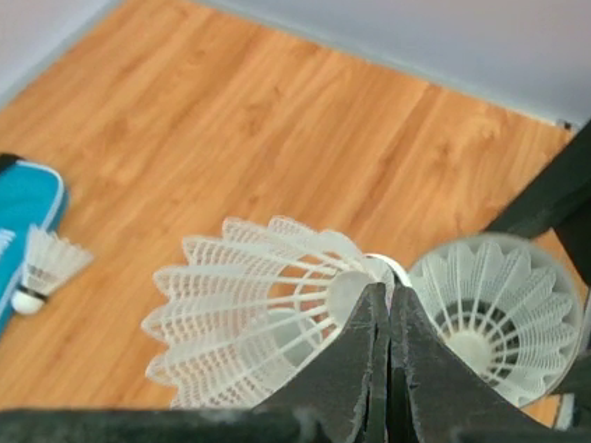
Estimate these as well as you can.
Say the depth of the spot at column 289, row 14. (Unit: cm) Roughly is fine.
90 centimetres.

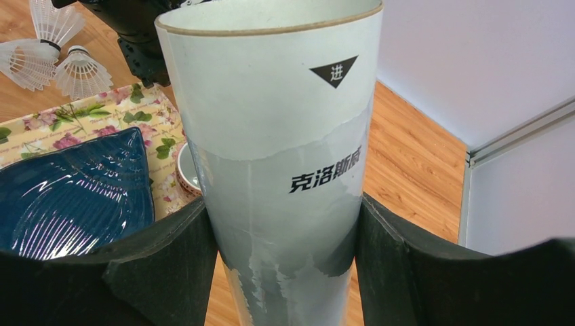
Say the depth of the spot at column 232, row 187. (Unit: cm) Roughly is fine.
9 centimetres.

